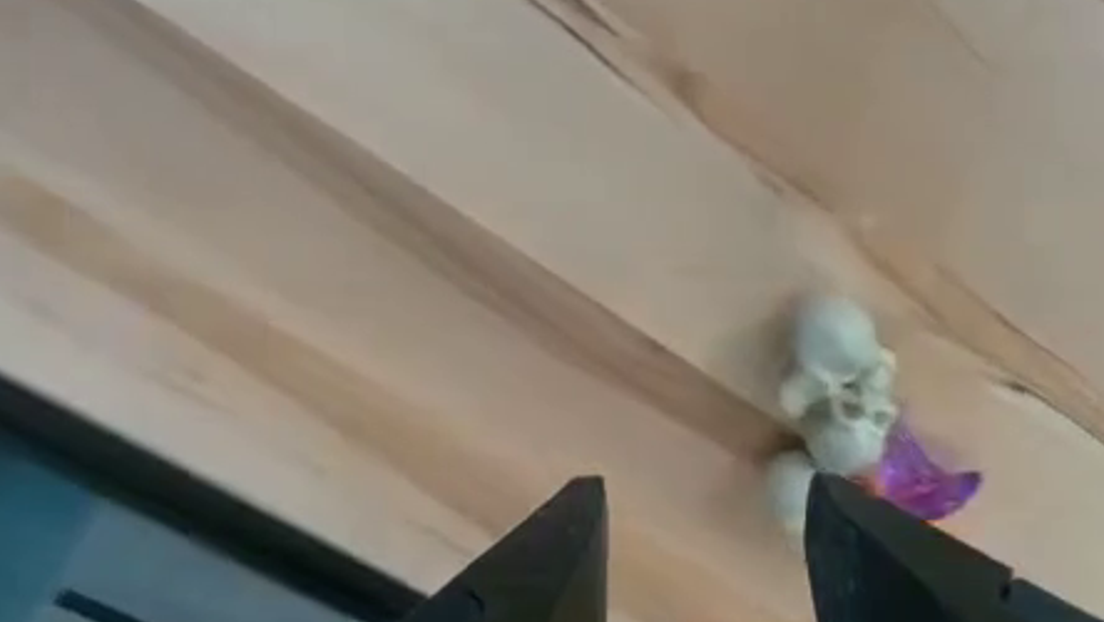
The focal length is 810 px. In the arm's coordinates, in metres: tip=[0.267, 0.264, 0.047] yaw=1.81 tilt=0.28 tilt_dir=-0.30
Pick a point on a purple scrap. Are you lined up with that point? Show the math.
Purple scrap: pixel (918, 471)
Spot straight below the gripper: (737, 320)
Offset right in the image ≈ 0.039 m
Offset up in the image ≈ -0.032 m
Image right, in the arm's axes = (cos(yaw), sin(yaw)) = (cos(1.81), sin(1.81)) = (-0.237, 0.972)
Image up, in the arm's axes = (-sin(yaw), cos(yaw)) = (-0.972, -0.237)
Move = offset right × image right + offset up × image up = 0.039 × (-0.237, 0.972) + (-0.032) × (-0.972, -0.237) = (0.022, 0.045) m
New position = tip + move = (0.267, 0.264) + (0.022, 0.045) = (0.289, 0.309) m
Length of the move = √(0.022² + 0.045²) = 0.050 m
Lined up (within 0.02 m)? 0.050 ≥ 0.02, so no
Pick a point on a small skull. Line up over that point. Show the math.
Small skull: pixel (839, 389)
Spot straight below the gripper: (737, 320)
Offset right in the image ≈ 0.020 m
Offset up in the image ≈ -0.013 m
Image right, in the arm's axes = (cos(yaw), sin(yaw)) = (cos(1.81), sin(1.81)) = (-0.237, 0.972)
Image up, in the arm's axes = (-sin(yaw), cos(yaw)) = (-0.972, -0.237)
Move = offset right × image right + offset up × image up = 0.020 × (-0.237, 0.972) + (-0.013) × (-0.972, -0.237) = (0.008, 0.023) m
New position = tip + move = (0.267, 0.264) + (0.008, 0.023) = (0.275, 0.287) m
Length of the move = √(0.008² + 0.023²) = 0.024 m
Lined up already (within 0.02 m)? 0.024 ≥ 0.02, so no
